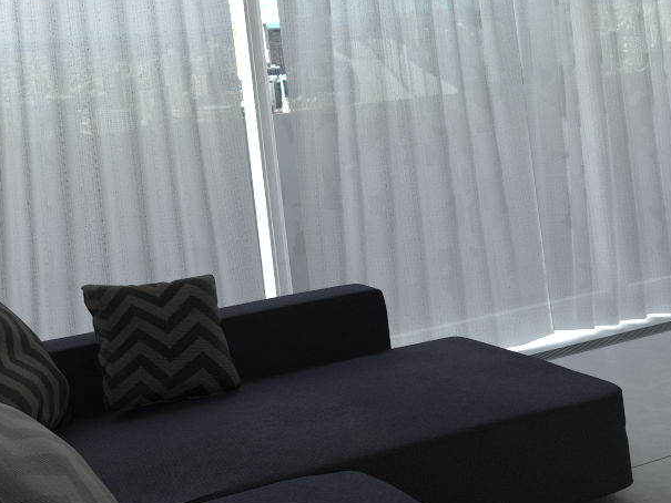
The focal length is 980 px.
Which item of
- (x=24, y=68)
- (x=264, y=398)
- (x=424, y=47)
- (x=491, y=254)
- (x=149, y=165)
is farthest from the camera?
(x=491, y=254)

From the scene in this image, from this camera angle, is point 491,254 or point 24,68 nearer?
point 24,68

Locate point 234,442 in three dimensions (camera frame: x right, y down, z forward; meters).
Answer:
(-0.25, 0.46, 2.47)

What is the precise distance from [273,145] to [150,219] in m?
0.61

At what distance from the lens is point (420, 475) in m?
2.47

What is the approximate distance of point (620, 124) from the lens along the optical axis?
178 inches

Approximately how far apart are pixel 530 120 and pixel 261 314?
5.71 ft

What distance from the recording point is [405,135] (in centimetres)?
403

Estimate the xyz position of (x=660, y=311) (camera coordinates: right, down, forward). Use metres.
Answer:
(1.48, 0.26, 4.70)

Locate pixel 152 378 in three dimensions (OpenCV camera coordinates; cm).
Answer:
(-52, 35, 282)

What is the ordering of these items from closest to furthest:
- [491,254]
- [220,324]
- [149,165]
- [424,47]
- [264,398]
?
[264,398] < [220,324] < [149,165] < [424,47] < [491,254]

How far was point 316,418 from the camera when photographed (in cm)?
262

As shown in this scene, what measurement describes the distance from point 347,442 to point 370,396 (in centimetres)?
31

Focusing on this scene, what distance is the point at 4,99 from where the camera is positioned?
134 inches

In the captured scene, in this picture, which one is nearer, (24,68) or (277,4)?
(24,68)

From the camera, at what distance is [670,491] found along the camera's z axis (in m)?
2.82

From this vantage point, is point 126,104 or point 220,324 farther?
point 126,104

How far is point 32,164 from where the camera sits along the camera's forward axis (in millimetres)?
3436

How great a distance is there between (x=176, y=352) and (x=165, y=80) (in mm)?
1206

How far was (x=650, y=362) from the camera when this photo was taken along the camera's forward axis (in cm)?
399

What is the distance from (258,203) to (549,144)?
53.1 inches

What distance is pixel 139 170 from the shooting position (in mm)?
3566

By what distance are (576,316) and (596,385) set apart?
174 centimetres
